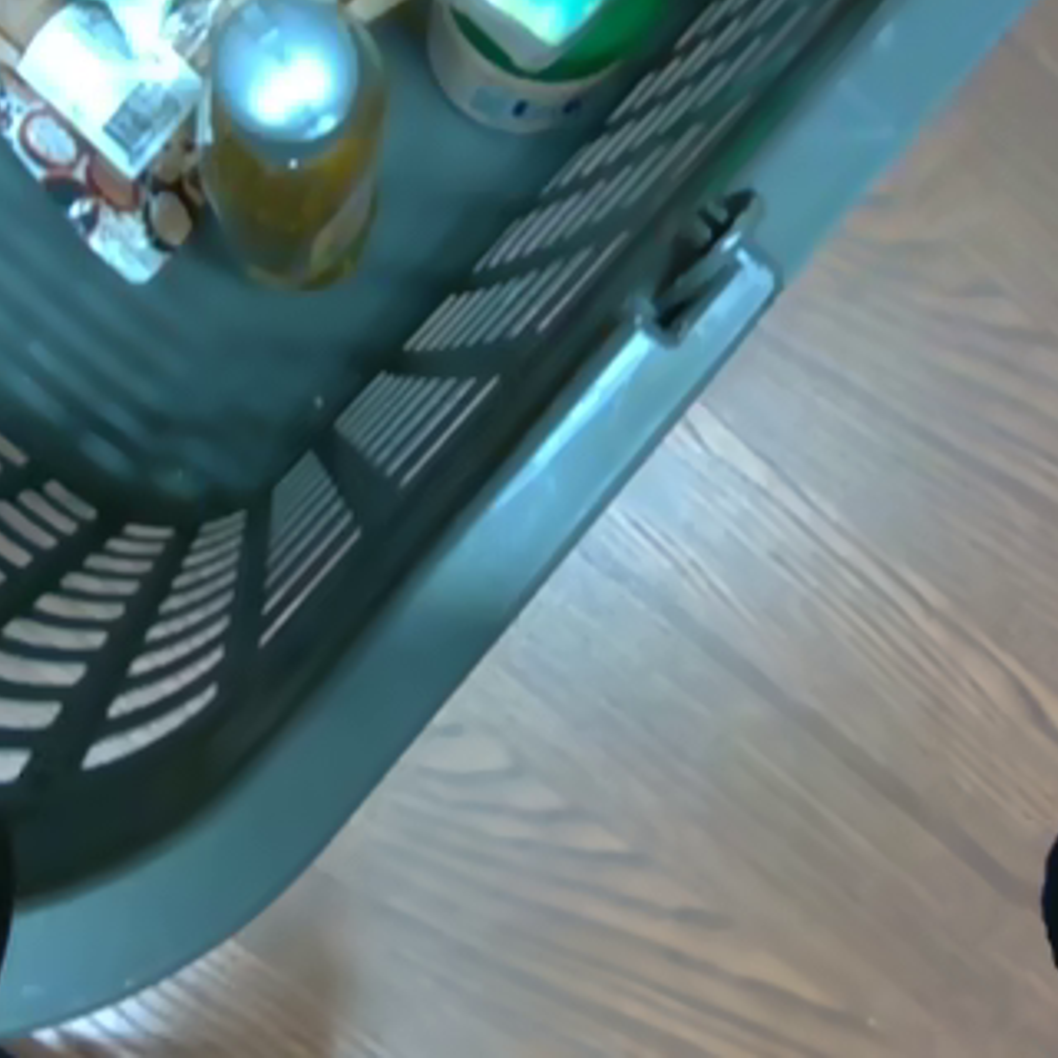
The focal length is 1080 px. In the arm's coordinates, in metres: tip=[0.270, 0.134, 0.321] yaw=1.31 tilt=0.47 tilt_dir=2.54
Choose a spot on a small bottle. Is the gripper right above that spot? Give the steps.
Small bottle: pixel (292, 117)
Spot straight below the gripper: (428, 710)
Error right in the image ≈ -0.021 m
Error up in the image ≈ 0.104 m
Image right, in the arm's axes = (cos(yaw), sin(yaw)) = (cos(1.31), sin(1.31)) = (0.258, 0.966)
Image up, in the arm's axes = (-sin(yaw), cos(yaw)) = (-0.966, 0.258)
Move = error right × image right + error up × image up = -0.021 × (0.258, 0.966) + 0.104 × (-0.966, 0.258) = (-0.106, 0.007) m
Target = tip + move = (0.270, 0.134) + (-0.106, 0.007) = (0.164, 0.141) m
Distance to move = √((-0.106)² + 0.007²) = 0.106 m
Lined up (within 0.02 m)? 0.106 ≥ 0.02, so no
